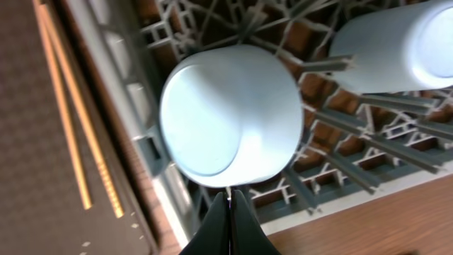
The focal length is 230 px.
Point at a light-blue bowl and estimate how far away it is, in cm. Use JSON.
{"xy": [226, 116], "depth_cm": 14.9}
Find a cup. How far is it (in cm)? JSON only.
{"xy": [396, 49], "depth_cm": 15.2}
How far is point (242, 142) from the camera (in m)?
0.145
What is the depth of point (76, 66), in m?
0.240
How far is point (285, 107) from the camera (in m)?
0.154
